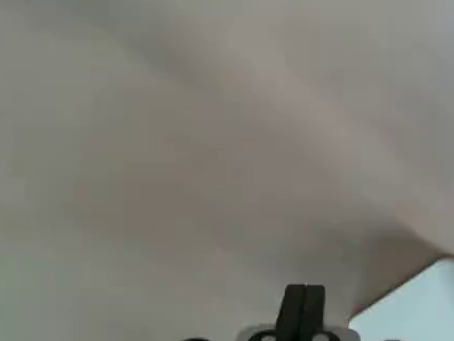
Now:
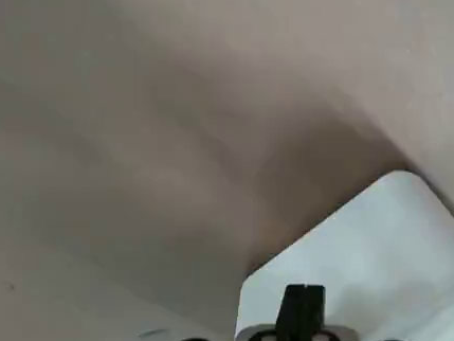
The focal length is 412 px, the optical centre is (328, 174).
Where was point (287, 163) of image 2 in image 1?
[376, 256]
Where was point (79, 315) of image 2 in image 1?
hidden
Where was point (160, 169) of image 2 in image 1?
[302, 263]
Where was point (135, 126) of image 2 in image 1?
[290, 243]
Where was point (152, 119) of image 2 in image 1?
[299, 240]
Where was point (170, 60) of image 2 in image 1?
[309, 212]
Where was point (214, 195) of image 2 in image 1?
[333, 274]
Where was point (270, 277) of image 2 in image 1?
[368, 321]
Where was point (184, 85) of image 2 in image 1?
[317, 223]
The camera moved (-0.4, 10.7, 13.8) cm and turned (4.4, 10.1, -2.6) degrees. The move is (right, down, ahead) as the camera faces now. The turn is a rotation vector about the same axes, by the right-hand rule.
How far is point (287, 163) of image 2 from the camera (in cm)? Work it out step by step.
Match in image 1: (376, 256)
Lens distortion: small
Without the rotation = (376, 256) rotated by (-4.4, -10.1, 2.6) degrees = (299, 290)
Parallax in y = 290 - 163 = 127 px
Pixels from centre = 290 - 174 = 116 px
Depth = (focal length * move down - pixels from centre * move ahead) / parallax = (412 * 10.7 - 116 * 13.8) / 127 = (4408.4 - 1600.8) / 127 = 2807.6 / 127 = 22.1 cm
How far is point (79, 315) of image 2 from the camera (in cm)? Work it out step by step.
Match in image 1: hidden, so can't triangulate
Estimated depth: about 25.2 cm
